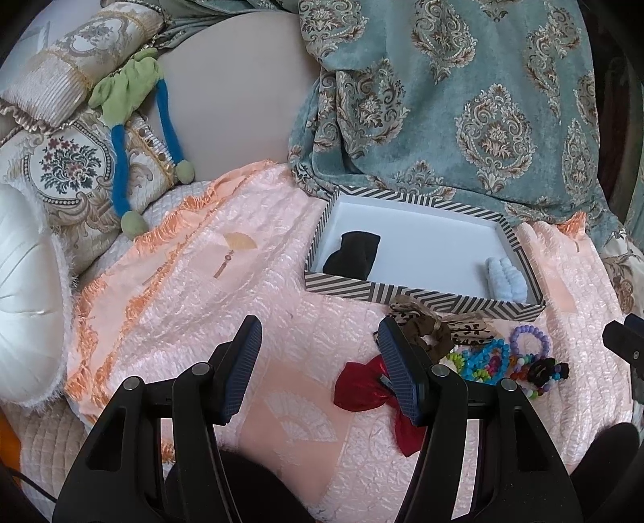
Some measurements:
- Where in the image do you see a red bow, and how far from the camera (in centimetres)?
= (x=362, y=386), 19.8cm
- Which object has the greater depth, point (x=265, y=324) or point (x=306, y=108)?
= point (x=306, y=108)
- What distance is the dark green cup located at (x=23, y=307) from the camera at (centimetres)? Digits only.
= no dark green cup in this image
